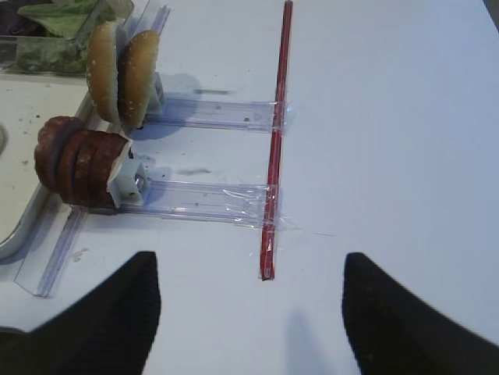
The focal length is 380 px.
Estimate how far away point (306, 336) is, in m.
0.27
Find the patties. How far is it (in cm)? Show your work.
Pixel: (77, 162)
Edge pixels: (69, 204), (86, 129)
Apparent size = sqrt((86 - 69)^2 + (204 - 129)^2) = 77 px
Actual size ≈ 6.1 cm
Distance from the camera = focal length * actual size / apparent size = 380 * 6.1 / 77 = 30.1 cm
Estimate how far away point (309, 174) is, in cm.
35.5
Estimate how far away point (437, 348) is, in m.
0.07
